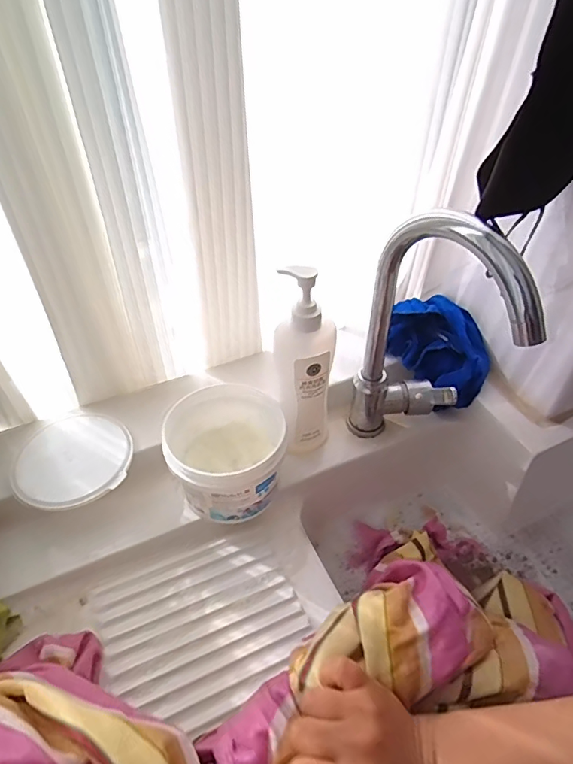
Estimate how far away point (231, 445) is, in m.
0.49
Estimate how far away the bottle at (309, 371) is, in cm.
53.1
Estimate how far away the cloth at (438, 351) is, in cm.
65.2
